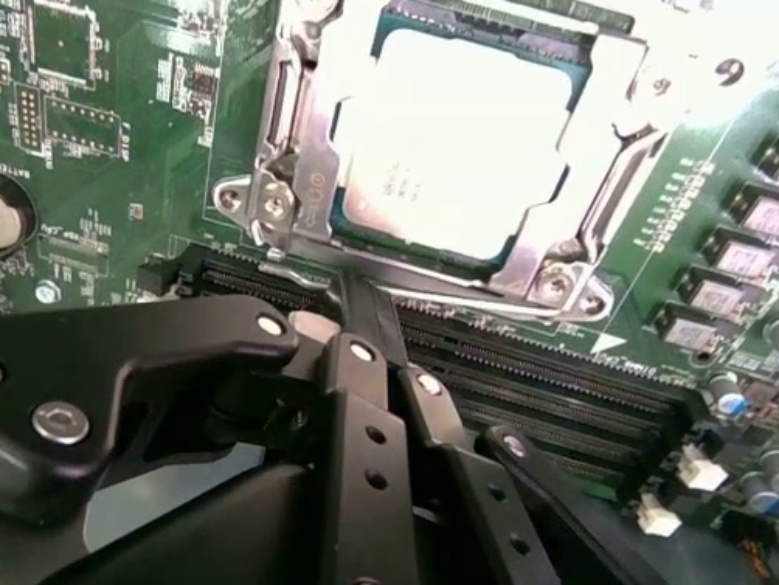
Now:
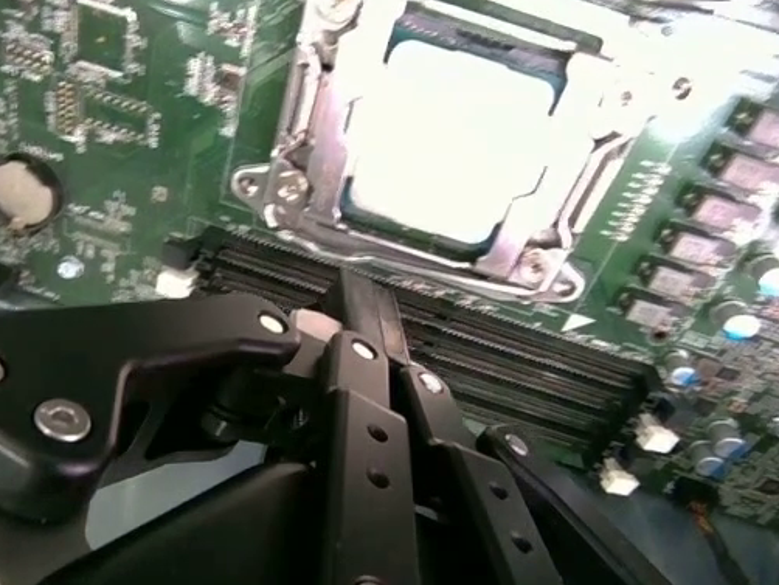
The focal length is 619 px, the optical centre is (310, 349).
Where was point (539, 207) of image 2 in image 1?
[559, 215]
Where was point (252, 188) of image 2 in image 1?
[235, 202]
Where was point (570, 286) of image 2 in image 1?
[598, 303]
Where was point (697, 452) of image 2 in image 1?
[750, 485]
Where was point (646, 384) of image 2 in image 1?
[688, 411]
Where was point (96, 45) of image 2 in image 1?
[56, 50]
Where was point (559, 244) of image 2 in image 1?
[584, 257]
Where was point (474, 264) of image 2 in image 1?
[487, 282]
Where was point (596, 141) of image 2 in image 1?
[624, 139]
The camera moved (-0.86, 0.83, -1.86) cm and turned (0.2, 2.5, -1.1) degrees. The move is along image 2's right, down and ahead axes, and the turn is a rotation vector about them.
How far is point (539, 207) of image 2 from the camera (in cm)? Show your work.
Same point in image 1: (559, 215)
Lens distortion: small
Without the rotation = (559, 215) rotated by (-0.2, -2.5, 1.1) degrees = (530, 224)
Parallax in y = 224 − 207 = 17 px
Pixels from centre = 224 − 349 = -125 px
Depth = (focal length × move down − pixels from centre × move ahead) / parallax = (619 × 0.83 − (-125) × (-1.86)) / 17 = (513.77 − 232.5) / 17 = 281.27 / 17 = 16.5 cm
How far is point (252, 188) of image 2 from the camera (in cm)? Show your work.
Same point in image 1: (235, 202)
Lens distortion: small
Without the rotation = (235, 202) rotated by (-0.2, -2.5, 1.1) degrees = (210, 202)
Parallax in x = 210 − 252 = -42 px
Pixels from centre = 210 − 310 = -100 px
Depth = (focal length × move right − pixels from centre × move ahead) / parallax = (619 × (-0.86) − (-100) × (-1.86)) / (-42) = (-532.34 − 186) / (-42) = -718.34 / (-42) = 17.1 cm
